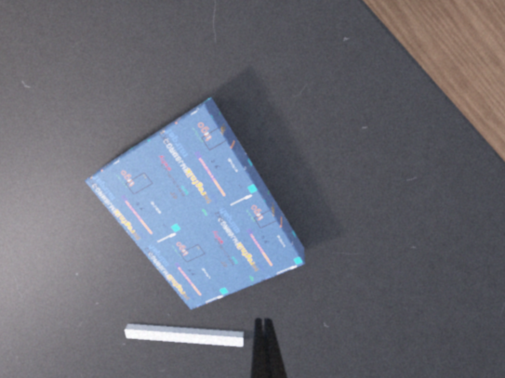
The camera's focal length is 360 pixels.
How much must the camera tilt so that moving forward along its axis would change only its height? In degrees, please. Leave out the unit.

25

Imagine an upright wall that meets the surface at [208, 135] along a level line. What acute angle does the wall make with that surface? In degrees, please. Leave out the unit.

90

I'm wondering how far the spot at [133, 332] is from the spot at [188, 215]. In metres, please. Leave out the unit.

0.149

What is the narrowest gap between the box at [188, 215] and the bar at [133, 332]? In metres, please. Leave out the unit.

0.043

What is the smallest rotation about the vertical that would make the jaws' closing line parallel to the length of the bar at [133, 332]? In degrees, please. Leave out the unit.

3

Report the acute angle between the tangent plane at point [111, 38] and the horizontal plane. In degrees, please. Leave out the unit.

0

